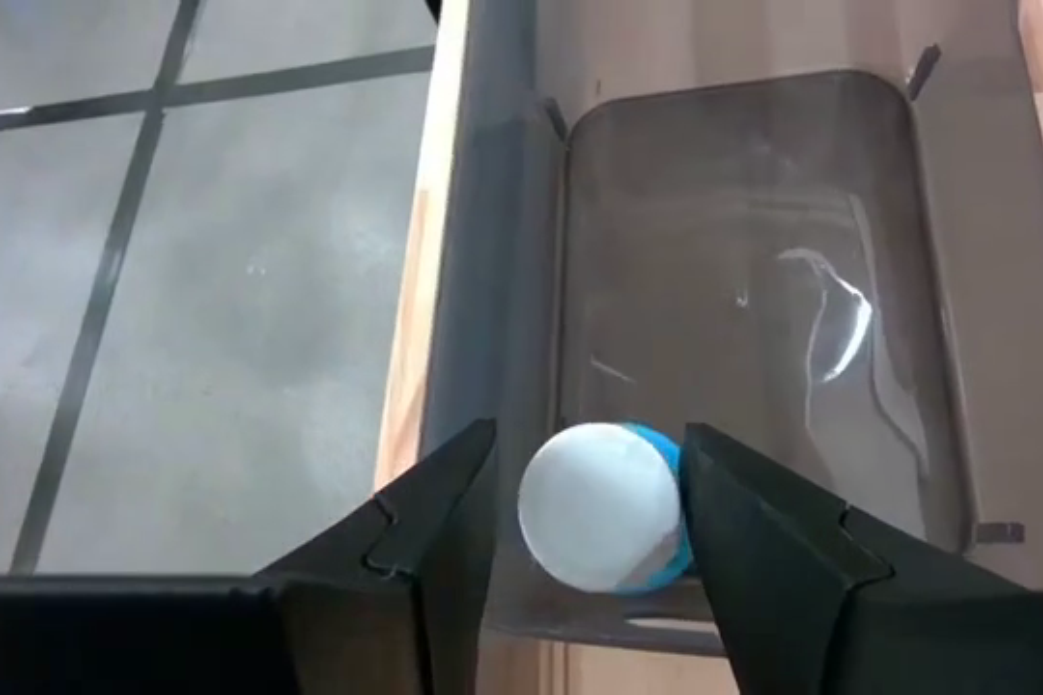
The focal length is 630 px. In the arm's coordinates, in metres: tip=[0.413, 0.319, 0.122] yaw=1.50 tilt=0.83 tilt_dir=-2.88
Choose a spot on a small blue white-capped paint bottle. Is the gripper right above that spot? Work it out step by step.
Small blue white-capped paint bottle: at (609, 510)
Spot straight below the gripper: (591, 461)
Error right in the image ≈ 0.003 m
Error up in the image ≈ -0.009 m
Image right, in the arm's axes = (cos(yaw), sin(yaw)) = (cos(1.50), sin(1.50)) = (0.071, 0.997)
Image up, in the arm's axes = (-sin(yaw), cos(yaw)) = (-0.997, 0.071)
Move = error right × image right + error up × image up = 0.003 × (0.071, 0.997) + (-0.009) × (-0.997, 0.071) = (0.009, 0.002) m
Goal = tip + move = (0.413, 0.319) + (0.009, 0.002) = (0.422, 0.321) m
Length of the move = √(0.009² + 0.002²) = 0.009 m
Lined up (within 0.02 m)? 0.009 < 0.02, so yes
